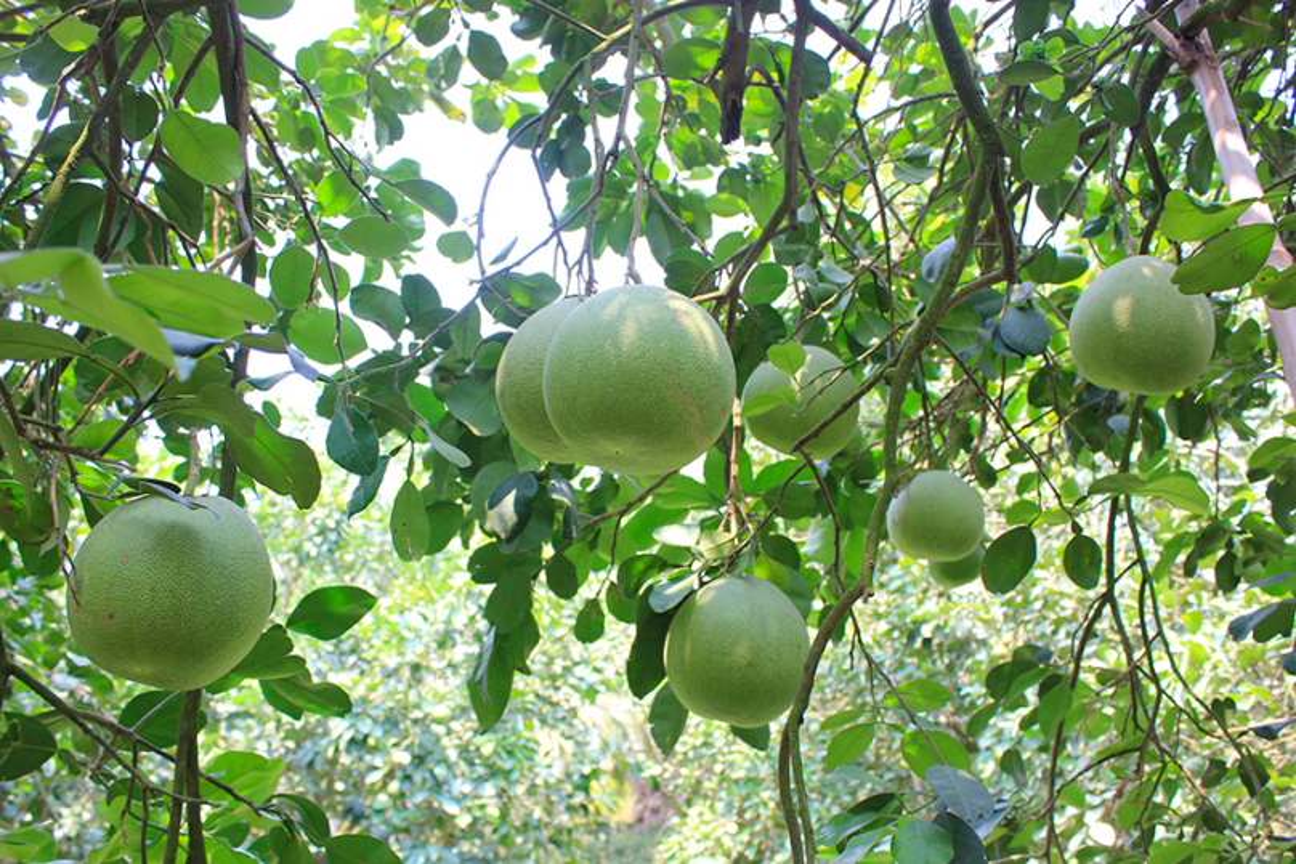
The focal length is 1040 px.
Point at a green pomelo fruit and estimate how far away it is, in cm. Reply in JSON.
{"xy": [170, 592], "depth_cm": 76.9}
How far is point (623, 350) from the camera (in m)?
0.766
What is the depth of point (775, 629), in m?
0.980
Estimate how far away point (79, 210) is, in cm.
102.0
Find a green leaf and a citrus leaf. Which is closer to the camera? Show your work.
Green leaf: pixel (193, 300), depth ~ 55.6 cm
Citrus leaf: pixel (1226, 260), depth ~ 81.7 cm
Comparison: 55.6 < 81.7
Closer to the camera: green leaf
